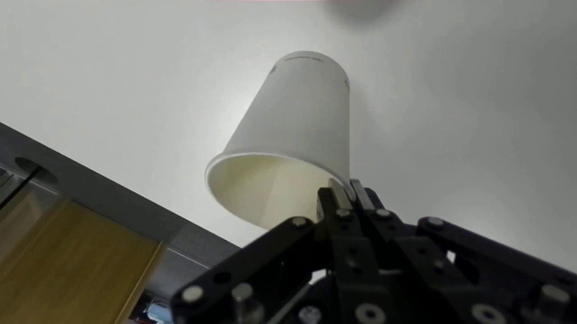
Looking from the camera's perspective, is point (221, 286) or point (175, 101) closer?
point (221, 286)

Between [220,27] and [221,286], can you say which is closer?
[221,286]

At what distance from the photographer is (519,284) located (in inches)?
3.79

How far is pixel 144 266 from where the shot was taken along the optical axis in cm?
274.8

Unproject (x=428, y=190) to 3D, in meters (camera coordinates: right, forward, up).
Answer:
(0.148, 0.314, -0.029)

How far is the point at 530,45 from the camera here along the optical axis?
19.3 cm

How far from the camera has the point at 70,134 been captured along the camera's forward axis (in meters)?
0.439

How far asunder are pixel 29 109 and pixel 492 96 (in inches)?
20.94

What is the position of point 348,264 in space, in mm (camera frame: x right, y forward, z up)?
(19, 89, -30)

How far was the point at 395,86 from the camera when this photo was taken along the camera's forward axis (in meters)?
0.239

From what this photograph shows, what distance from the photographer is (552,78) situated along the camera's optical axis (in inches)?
8.00

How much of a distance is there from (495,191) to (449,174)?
0.046m

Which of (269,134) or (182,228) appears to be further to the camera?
(182,228)

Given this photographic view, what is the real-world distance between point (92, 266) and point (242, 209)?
3.001 m

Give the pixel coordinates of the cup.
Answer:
(300, 112)

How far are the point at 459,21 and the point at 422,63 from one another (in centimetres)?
3.4

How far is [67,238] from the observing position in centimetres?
263.6

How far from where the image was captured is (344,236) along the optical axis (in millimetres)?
103
